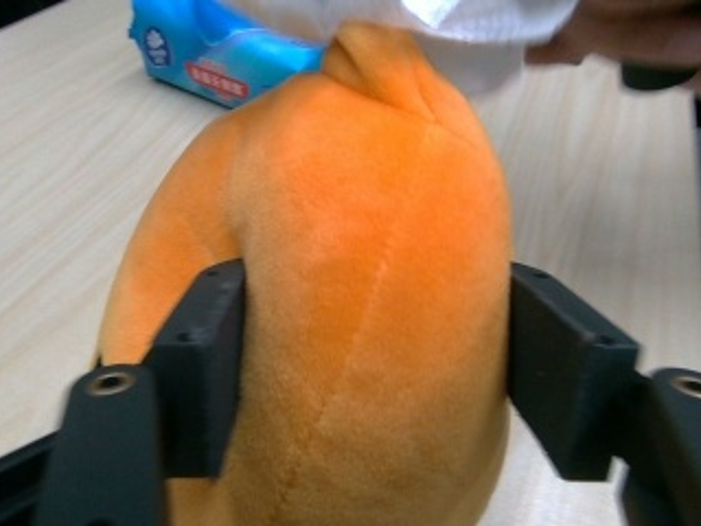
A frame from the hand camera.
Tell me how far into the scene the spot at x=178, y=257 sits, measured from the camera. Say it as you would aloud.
four inches
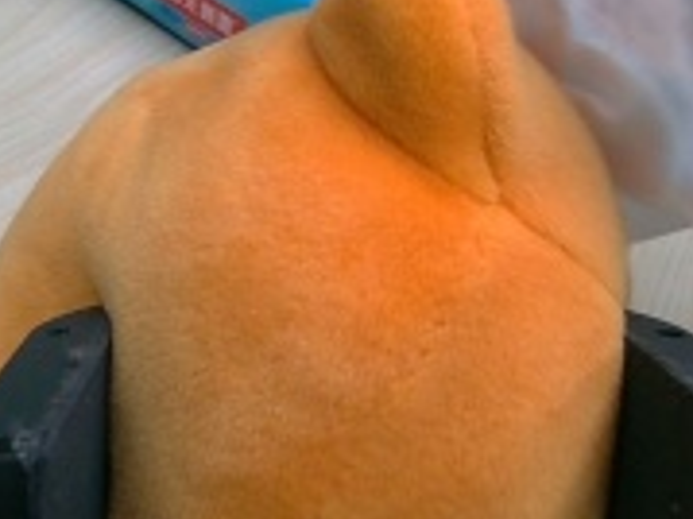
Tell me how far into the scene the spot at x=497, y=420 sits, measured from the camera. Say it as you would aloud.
three inches
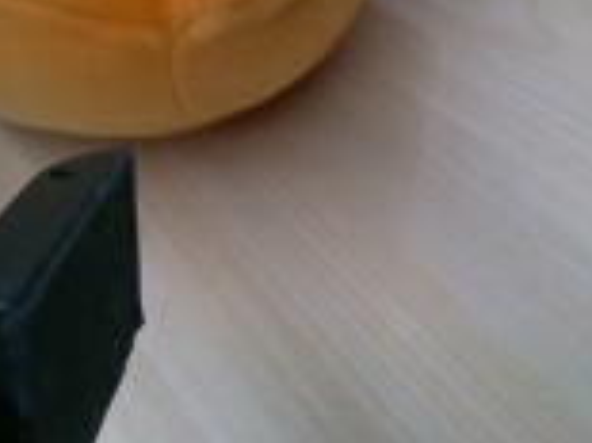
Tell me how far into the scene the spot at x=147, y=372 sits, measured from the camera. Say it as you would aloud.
seven inches
